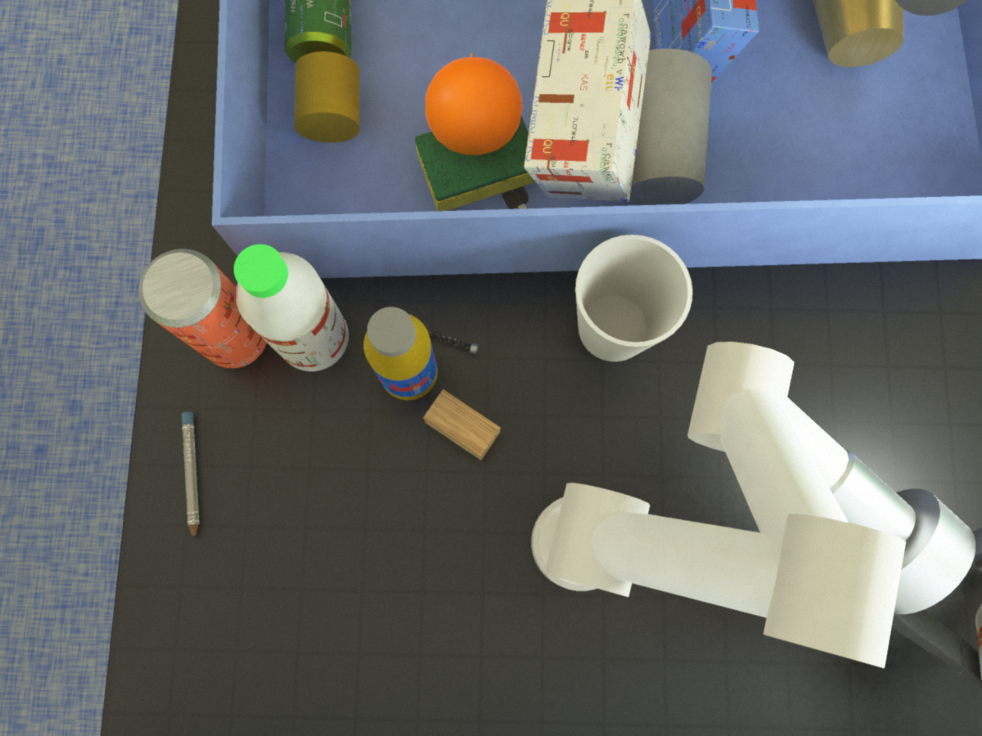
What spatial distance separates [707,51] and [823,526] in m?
0.424

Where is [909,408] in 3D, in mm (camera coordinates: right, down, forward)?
(326, 32, 690)

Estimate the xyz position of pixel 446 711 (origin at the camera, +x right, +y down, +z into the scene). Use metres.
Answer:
(-0.032, 0.249, 0.642)

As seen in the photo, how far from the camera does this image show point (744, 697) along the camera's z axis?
0.645m

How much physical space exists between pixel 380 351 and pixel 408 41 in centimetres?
32.5

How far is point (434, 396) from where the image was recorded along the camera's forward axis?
691 millimetres

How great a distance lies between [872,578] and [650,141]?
372mm

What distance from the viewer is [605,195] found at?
638 mm

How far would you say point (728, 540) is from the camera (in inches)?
17.46

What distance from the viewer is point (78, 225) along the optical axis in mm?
1593

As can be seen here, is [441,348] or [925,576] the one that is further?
[441,348]

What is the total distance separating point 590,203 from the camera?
2.368ft

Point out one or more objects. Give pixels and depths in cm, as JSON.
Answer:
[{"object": "can", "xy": [199, 307], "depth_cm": 56.6}, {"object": "bottle", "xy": [290, 307], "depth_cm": 56.4}]

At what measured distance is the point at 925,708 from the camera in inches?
25.36

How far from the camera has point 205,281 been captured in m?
0.570

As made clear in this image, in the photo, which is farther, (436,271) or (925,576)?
(436,271)

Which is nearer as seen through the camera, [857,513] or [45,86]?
[857,513]

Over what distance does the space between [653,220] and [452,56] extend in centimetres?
25.7
